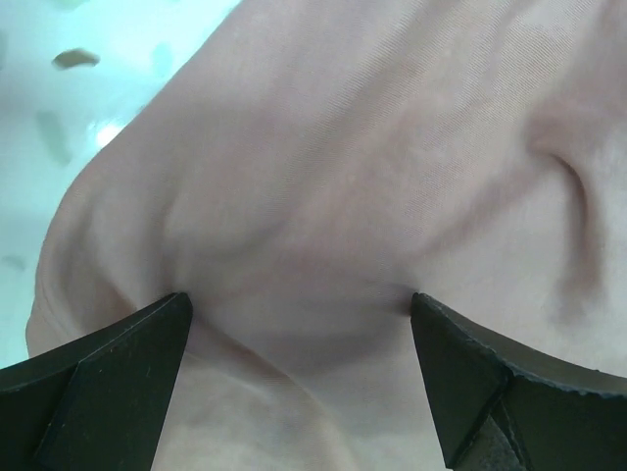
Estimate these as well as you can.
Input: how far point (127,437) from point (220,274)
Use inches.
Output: 2.2 inches.
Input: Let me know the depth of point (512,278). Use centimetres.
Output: 14.9 centimetres.
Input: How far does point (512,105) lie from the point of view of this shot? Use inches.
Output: 5.4 inches.
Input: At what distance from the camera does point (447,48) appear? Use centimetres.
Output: 13.0 centimetres.
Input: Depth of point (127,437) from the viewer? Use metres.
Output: 0.099 metres.
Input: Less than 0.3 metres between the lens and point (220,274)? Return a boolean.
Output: True
